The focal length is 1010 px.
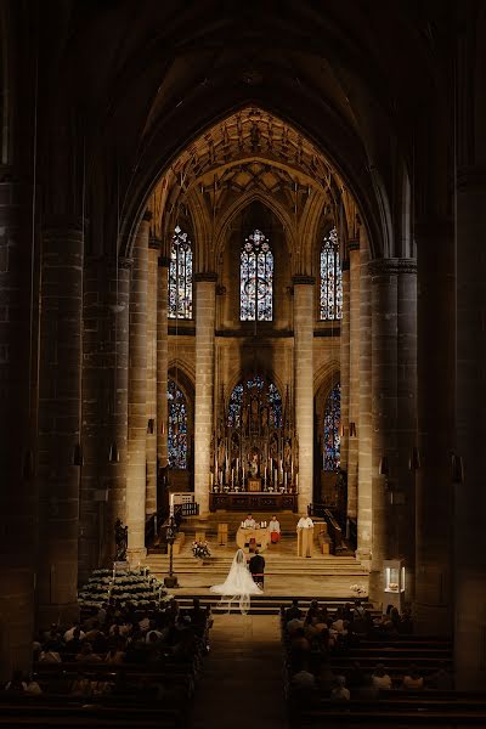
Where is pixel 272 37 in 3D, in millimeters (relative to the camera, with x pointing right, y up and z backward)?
(795, 8742, -27047)

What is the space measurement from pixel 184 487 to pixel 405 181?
24951 mm

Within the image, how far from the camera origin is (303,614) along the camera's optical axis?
24.1m

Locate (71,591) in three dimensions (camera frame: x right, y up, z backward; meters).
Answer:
(-3.83, -5.05, -22.59)

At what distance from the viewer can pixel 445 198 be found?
2305 cm

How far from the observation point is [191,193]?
4734cm

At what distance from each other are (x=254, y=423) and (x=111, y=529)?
1923 cm

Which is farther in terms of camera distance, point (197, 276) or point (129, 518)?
point (197, 276)

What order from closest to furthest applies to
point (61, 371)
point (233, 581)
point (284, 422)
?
point (61, 371) → point (233, 581) → point (284, 422)

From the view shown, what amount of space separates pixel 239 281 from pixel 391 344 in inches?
937

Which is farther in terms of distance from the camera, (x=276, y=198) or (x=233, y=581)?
(x=276, y=198)

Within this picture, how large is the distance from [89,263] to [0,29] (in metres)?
12.3

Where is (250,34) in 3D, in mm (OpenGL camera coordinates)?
(213, 8883, -27281)

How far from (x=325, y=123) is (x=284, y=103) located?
1.44 m

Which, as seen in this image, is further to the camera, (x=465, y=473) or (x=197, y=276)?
(x=197, y=276)

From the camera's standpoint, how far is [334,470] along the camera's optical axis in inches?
1951

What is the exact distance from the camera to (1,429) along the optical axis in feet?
57.0

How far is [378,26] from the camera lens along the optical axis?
23.8 metres

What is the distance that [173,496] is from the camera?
130ft

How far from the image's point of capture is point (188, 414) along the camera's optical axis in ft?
167

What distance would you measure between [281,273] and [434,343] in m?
29.2

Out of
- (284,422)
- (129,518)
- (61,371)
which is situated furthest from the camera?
(284,422)

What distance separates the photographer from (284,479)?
45.5 m
